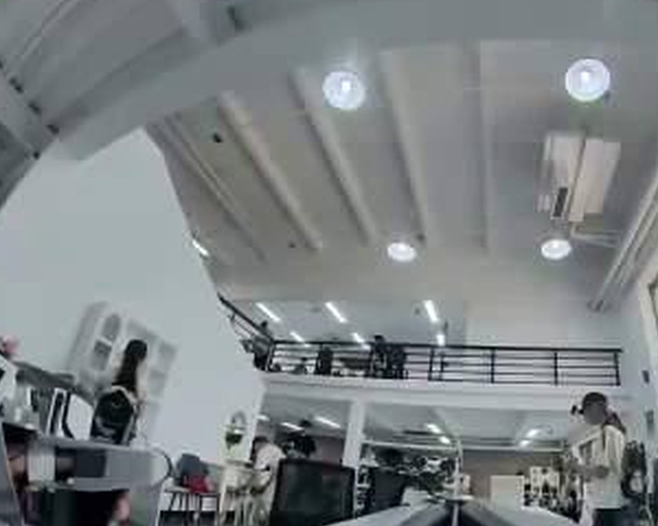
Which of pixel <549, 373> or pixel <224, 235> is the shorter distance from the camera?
pixel <549, 373>

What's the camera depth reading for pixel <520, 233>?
5.7 metres

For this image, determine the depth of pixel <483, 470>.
6.0 metres

